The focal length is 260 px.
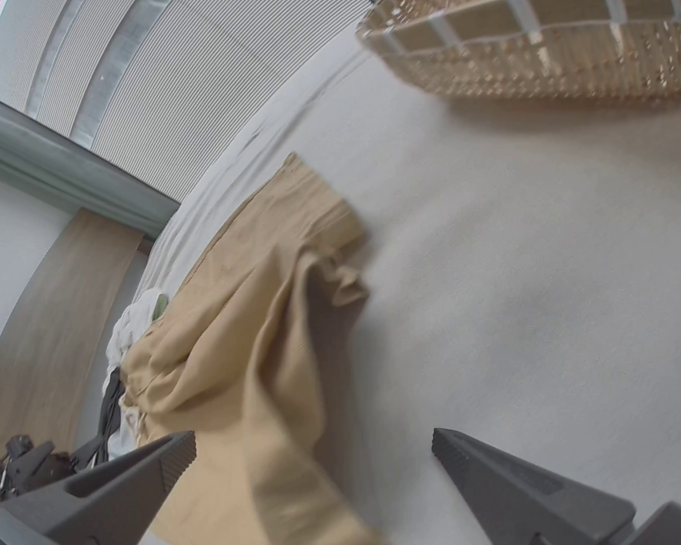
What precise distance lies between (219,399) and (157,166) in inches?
53.20

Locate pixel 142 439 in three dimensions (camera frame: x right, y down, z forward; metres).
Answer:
(-0.287, 0.238, 0.263)

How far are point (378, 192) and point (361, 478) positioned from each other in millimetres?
168

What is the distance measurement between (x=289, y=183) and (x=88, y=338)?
107.2 cm

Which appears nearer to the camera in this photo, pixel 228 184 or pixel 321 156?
pixel 321 156

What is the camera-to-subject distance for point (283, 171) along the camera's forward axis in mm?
322

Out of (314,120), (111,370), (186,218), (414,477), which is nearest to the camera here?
(414,477)

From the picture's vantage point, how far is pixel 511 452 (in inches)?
2.62

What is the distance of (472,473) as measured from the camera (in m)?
0.059

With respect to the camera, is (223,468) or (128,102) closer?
(223,468)

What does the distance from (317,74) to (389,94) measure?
1.326ft

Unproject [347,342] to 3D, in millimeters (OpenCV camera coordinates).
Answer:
(4, 37, 135)

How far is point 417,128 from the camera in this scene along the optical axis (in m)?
0.180

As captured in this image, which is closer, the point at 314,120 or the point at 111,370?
the point at 314,120

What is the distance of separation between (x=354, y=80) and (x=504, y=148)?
299mm

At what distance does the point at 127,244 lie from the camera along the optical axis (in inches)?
42.56

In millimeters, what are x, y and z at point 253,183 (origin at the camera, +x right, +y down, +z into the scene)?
(-137, -146, 394)

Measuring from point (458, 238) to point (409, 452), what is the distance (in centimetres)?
9.7

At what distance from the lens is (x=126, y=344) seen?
1.477 feet

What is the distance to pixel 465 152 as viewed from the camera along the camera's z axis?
0.454 feet

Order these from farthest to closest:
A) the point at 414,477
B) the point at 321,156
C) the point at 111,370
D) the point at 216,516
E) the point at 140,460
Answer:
the point at 111,370 > the point at 321,156 > the point at 216,516 > the point at 414,477 > the point at 140,460

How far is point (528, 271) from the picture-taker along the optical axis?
9.1cm

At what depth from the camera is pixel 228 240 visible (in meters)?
0.325
